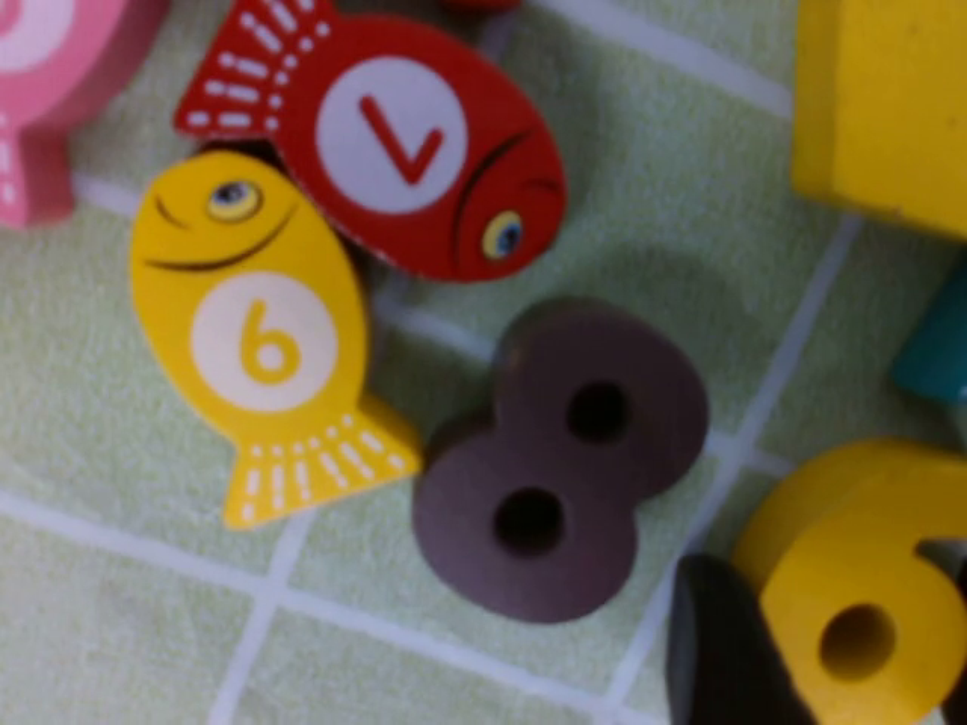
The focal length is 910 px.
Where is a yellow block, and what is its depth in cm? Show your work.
Pixel: (868, 620)
Endpoints: (750, 582), (952, 582)
Apparent span = 952 - 750 = 202 px
Physical span ~ 2.4 cm
Distance = focal length * physical span / apparent span = 910 * 2.4 / 202 = 10.8 cm
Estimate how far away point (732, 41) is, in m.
0.11
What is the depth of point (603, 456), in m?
0.10
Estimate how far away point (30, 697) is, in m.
0.12
